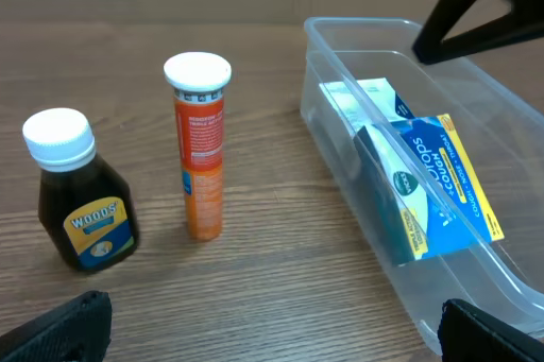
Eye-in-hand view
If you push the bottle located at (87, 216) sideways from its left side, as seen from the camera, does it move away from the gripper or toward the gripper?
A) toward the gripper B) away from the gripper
A
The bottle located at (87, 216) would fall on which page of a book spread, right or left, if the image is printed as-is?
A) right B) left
B
